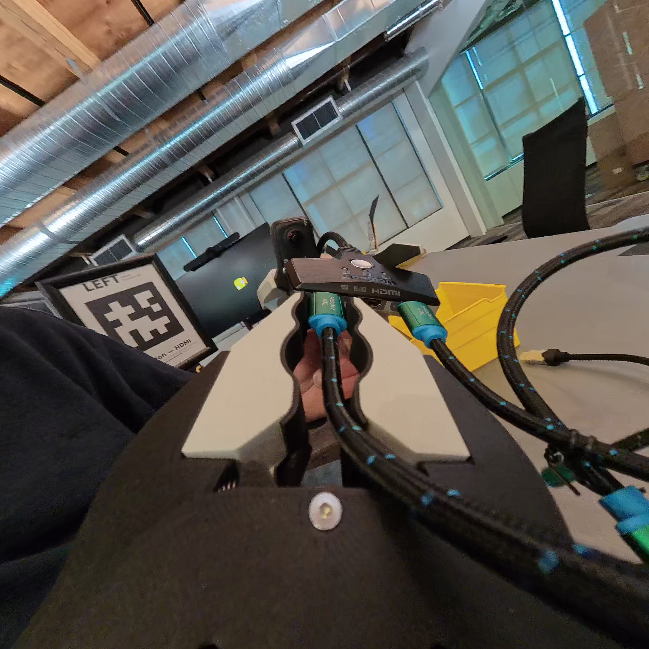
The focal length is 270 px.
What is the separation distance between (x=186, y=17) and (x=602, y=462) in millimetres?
3165

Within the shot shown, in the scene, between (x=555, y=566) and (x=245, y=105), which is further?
(x=245, y=105)

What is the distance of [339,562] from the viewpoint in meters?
0.043

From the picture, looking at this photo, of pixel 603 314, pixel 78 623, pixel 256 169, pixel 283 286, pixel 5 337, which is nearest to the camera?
pixel 78 623

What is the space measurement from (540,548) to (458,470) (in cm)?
1.8

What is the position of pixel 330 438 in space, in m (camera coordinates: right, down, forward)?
(0.009, 0.189, 0.450)

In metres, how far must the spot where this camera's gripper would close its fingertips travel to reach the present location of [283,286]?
0.029

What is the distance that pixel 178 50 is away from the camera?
2.062 meters

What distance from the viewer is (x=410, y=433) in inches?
2.66

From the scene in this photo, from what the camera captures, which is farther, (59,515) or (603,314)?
(603,314)

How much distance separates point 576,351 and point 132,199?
4.053 metres

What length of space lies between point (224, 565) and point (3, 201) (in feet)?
12.338

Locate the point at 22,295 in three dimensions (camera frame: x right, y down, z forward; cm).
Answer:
(-479.0, -46.4, 431.9)

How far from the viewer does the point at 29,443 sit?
0.228m

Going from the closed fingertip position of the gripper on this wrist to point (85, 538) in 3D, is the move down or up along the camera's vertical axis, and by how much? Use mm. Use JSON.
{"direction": "down", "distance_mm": 53}

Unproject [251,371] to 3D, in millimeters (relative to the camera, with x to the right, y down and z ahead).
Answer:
(-23, 15, 85)

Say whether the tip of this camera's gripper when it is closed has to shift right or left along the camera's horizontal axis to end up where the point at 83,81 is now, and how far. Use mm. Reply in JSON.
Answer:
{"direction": "left", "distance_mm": 1817}

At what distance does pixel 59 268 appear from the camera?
172.70 inches

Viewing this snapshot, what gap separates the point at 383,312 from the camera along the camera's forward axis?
168 mm

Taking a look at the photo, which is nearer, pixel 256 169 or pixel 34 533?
pixel 34 533

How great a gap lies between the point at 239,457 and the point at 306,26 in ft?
13.429

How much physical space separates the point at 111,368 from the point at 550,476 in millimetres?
416

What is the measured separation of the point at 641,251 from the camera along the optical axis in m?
0.478

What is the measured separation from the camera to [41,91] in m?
2.329

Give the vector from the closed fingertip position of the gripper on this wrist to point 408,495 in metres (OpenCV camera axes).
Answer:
(0.015, 0.048, -0.101)

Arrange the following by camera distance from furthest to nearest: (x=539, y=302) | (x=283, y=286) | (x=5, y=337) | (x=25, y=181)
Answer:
(x=25, y=181), (x=539, y=302), (x=5, y=337), (x=283, y=286)

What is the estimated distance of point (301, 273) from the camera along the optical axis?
0.518 feet
